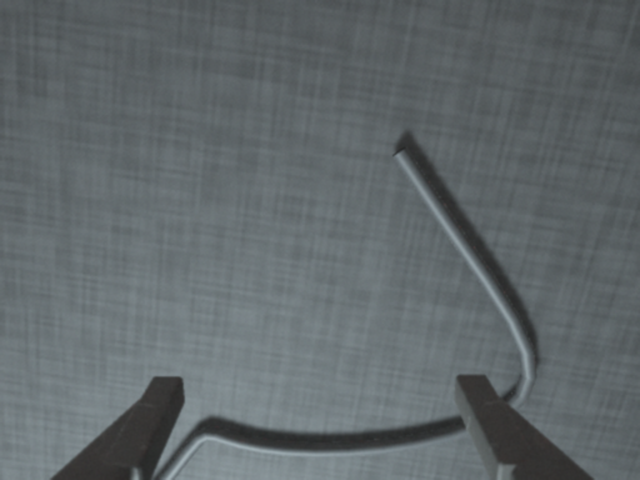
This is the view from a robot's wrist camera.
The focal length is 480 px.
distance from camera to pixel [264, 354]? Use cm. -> 22.2
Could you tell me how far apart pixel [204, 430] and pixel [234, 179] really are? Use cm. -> 12.0
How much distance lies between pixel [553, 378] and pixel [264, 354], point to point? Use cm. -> 13.3
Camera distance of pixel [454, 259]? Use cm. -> 20.7
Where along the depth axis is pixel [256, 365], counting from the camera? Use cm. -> 22.3
